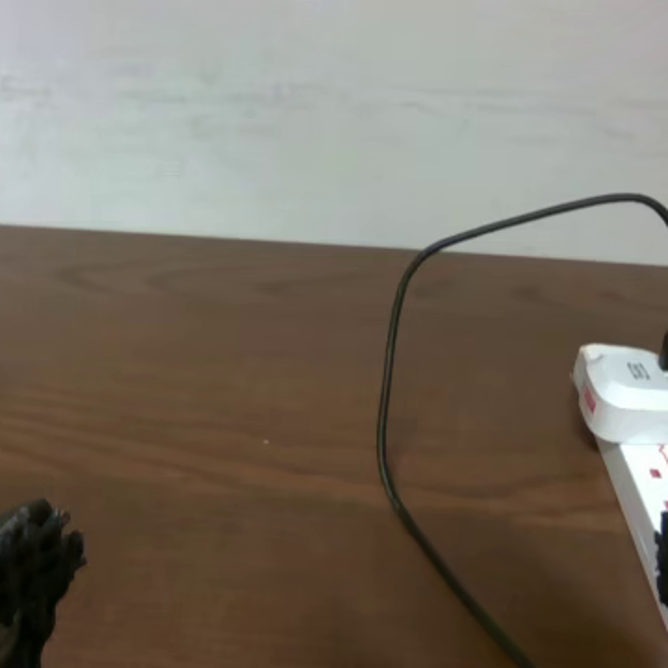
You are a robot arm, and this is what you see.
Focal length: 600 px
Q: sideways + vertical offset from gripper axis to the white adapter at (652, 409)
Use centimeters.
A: In the end effector's frame, pointing the fingers straight at the white adapter at (652, 409) calls for a shift of 16.2 cm right and 10.3 cm down.
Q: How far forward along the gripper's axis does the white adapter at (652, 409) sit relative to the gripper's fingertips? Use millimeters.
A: Still 210 mm.
